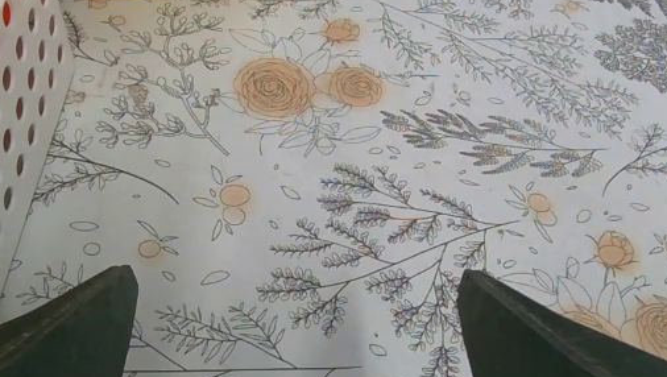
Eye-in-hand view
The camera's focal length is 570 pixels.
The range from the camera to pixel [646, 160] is 288 mm.
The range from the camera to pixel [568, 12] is 344 mm.
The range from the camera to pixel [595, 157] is 284 mm.
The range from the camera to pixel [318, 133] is 267 mm.
